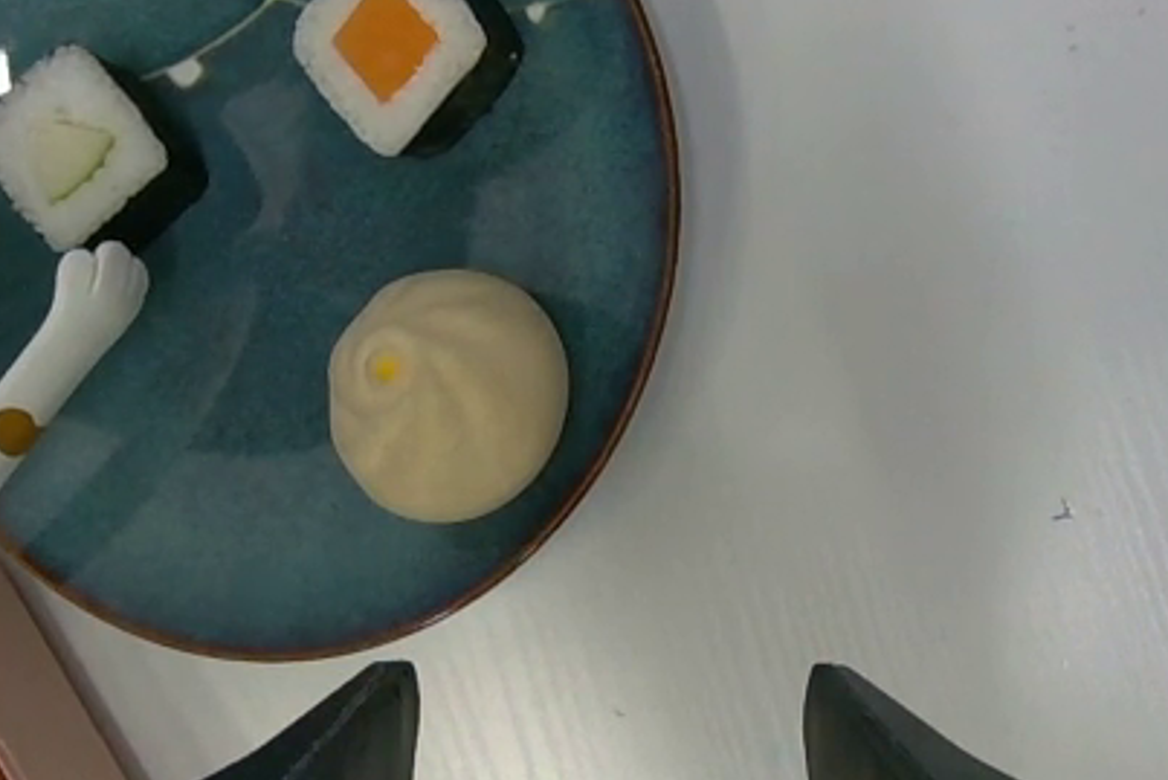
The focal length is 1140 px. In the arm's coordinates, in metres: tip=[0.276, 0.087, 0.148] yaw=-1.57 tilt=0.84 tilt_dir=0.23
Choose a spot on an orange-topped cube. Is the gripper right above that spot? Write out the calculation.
Orange-topped cube: pixel (386, 39)
Where the gripper would land: (753, 589)
Gap right in the image ≈ -0.077 m
Gap up in the image ≈ 0.128 m
Image right, in the arm's axes = (cos(yaw), sin(yaw)) = (cos(-1.57), sin(-1.57)) = (0.001, -1.000)
Image up, in the arm's axes = (-sin(yaw), cos(yaw)) = (1.000, 0.001)
Move = gap right × image right + gap up × image up = -0.077 × (0.001, -1.000) + 0.128 × (1.000, 0.001) = (0.128, 0.077) m
Goal = tip + move = (0.276, 0.087) + (0.128, 0.077) = (0.404, 0.164) m
Length of the move = √(0.128² + 0.077²) = 0.149 m
Lined up (within 0.02 m)? 0.149 ≥ 0.02, so no
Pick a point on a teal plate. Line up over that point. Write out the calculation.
Teal plate: pixel (186, 500)
Where the gripper would land: (753, 589)
Gap right in the image ≈ -0.147 m
Gap up in the image ≈ 0.023 m
Image right, in the arm's axes = (cos(yaw), sin(yaw)) = (cos(-1.57), sin(-1.57)) = (0.001, -1.000)
Image up, in the arm's axes = (-sin(yaw), cos(yaw)) = (1.000, 0.001)
Move = gap right × image right + gap up × image up = -0.147 × (0.001, -1.000) + 0.023 × (1.000, 0.001) = (0.023, 0.147) m
Goal = tip + move = (0.276, 0.087) + (0.023, 0.147) = (0.299, 0.234) m
Length of the move = √(0.023² + 0.147²) = 0.149 m
Lined up before the move (within 0.02 m)? 0.149 ≥ 0.02, so no
